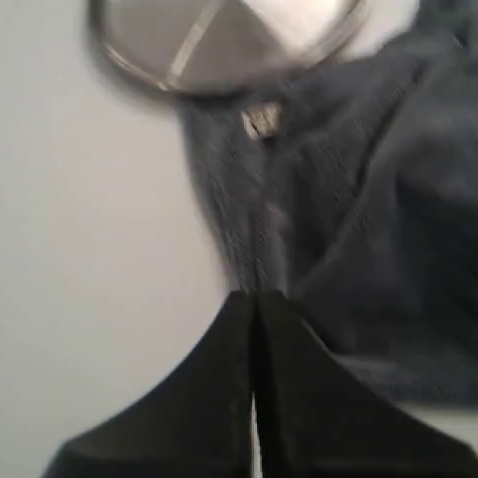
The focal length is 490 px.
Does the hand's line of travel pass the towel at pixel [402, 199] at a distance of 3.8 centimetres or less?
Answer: Nope.
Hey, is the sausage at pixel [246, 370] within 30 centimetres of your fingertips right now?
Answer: Not visible.
